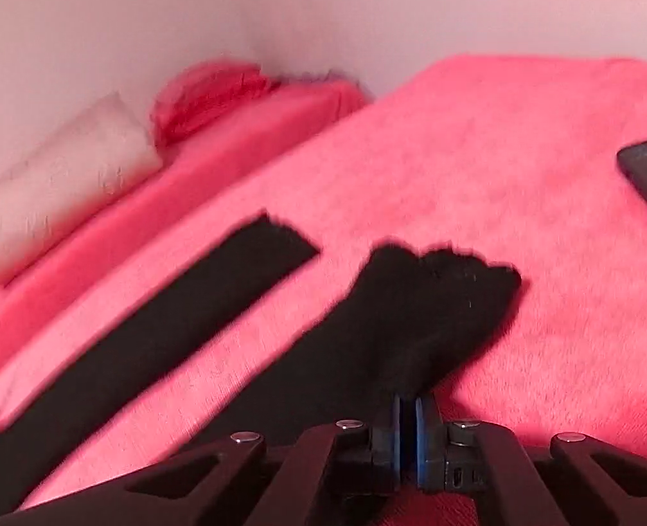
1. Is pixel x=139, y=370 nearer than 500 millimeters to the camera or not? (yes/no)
Yes
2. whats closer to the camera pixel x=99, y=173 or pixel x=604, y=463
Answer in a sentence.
Pixel x=604, y=463 sits closer.
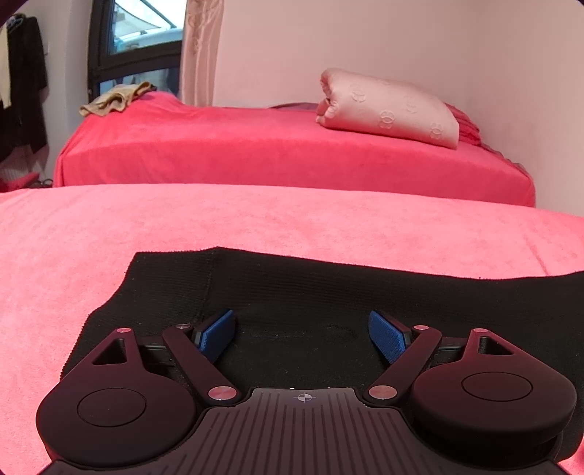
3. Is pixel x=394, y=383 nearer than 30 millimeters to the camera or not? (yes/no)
No
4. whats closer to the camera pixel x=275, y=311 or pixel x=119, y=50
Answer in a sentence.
Pixel x=275, y=311 sits closer.
